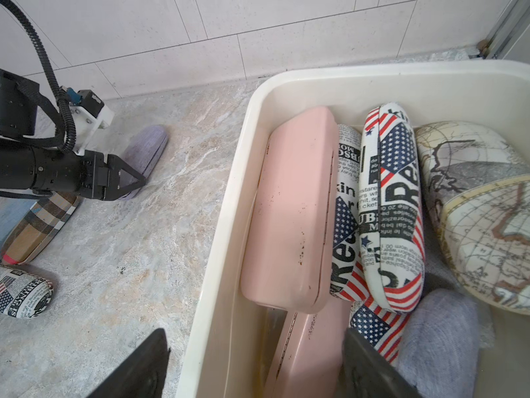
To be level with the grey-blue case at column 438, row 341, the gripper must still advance 2.4 cm.
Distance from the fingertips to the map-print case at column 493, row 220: 16.0 cm.
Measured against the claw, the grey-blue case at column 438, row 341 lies right.
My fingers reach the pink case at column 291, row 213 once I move 2.9 cm to the right, 0.9 cm up and 9.1 cm forward.
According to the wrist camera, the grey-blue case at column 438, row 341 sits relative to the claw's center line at 3.5 cm down.
